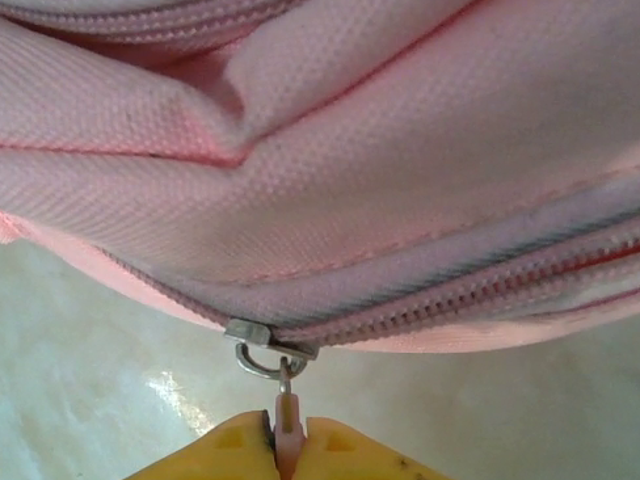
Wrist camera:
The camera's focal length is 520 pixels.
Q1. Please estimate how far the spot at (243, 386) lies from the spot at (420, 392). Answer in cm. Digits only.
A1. 4.7

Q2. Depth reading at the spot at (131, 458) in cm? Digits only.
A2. 14.6

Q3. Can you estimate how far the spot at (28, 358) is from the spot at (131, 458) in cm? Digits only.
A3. 5.0

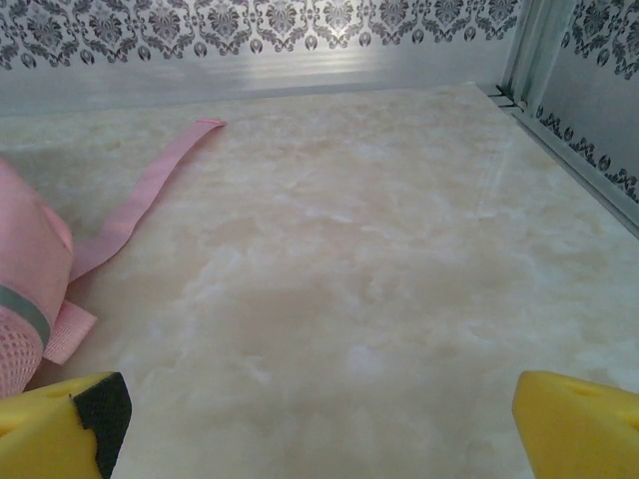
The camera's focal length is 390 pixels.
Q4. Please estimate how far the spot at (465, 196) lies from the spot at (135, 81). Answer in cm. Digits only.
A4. 37.3

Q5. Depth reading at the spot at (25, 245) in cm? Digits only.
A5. 16.8

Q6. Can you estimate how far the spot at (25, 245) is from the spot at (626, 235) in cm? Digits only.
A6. 33.2

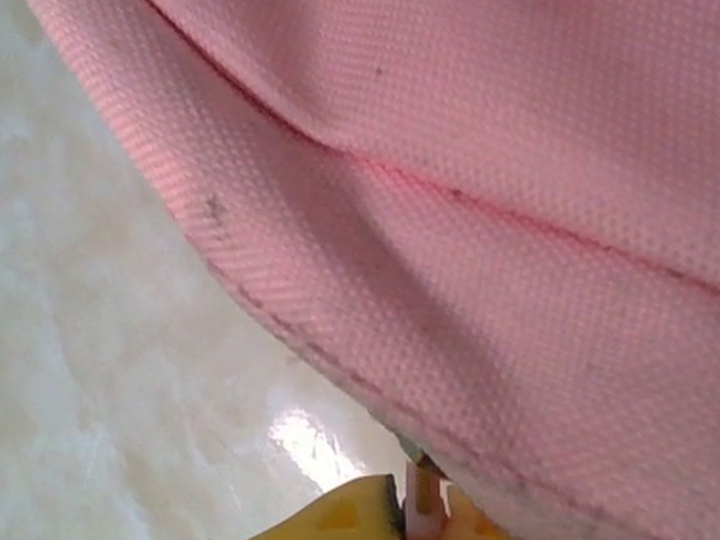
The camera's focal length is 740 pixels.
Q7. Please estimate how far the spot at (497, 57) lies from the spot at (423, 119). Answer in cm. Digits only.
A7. 0.8

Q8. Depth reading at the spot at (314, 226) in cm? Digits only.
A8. 6.5

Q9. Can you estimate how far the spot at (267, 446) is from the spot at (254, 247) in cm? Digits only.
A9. 9.5

